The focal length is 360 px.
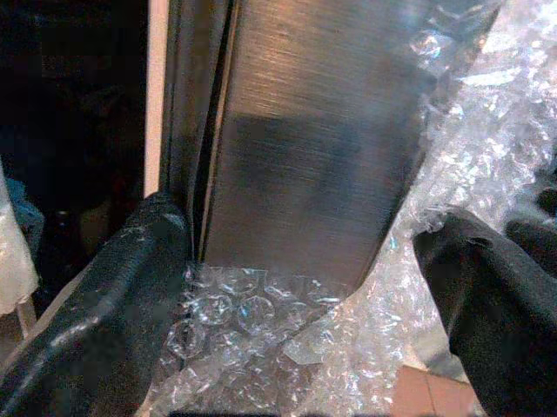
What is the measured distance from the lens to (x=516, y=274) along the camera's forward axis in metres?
0.067

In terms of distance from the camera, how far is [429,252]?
0.088m

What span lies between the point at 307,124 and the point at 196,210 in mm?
35

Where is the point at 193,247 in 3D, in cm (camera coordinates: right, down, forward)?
(-2.3, 1.0, 9.3)

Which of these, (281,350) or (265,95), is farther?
(281,350)

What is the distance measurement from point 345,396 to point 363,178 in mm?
81

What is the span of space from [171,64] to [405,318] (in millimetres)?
97

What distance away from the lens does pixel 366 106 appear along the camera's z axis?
3.03 inches

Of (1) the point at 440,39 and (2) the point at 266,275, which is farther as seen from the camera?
(2) the point at 266,275

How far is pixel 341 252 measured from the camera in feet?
0.325

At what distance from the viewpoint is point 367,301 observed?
109mm

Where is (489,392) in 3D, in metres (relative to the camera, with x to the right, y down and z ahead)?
(0.040, 0.036, 0.069)

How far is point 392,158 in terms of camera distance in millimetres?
85

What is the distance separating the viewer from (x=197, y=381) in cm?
10.8

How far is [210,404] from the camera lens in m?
0.110

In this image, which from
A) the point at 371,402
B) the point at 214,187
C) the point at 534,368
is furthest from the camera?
the point at 371,402

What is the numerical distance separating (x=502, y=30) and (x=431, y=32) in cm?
1.9

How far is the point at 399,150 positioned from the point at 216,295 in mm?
62

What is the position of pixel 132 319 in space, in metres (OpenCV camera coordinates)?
(-0.027, 0.020, 0.064)

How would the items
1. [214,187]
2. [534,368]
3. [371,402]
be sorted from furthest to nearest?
[371,402], [214,187], [534,368]

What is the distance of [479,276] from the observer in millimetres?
73

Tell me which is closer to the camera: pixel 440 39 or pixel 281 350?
pixel 440 39

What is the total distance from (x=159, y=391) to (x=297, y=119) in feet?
0.294
